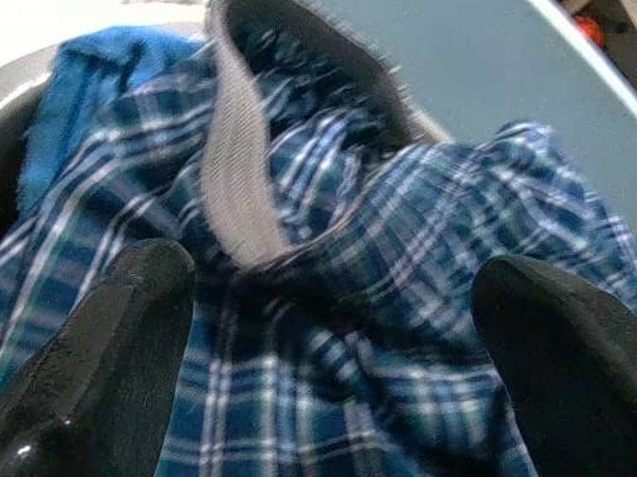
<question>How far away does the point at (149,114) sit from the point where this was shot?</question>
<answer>The point at (149,114) sits about 16.0 centimeters away.</answer>
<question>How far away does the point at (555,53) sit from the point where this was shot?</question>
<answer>The point at (555,53) sits about 30.3 centimeters away.</answer>
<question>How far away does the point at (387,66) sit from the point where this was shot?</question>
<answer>The point at (387,66) sits about 20.2 centimeters away.</answer>
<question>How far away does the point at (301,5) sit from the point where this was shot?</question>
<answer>The point at (301,5) sits about 18.7 centimeters away.</answer>
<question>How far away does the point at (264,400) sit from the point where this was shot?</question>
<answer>The point at (264,400) sits about 13.2 centimeters away.</answer>
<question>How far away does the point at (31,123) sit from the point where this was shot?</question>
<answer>The point at (31,123) sits about 16.4 centimeters away.</answer>
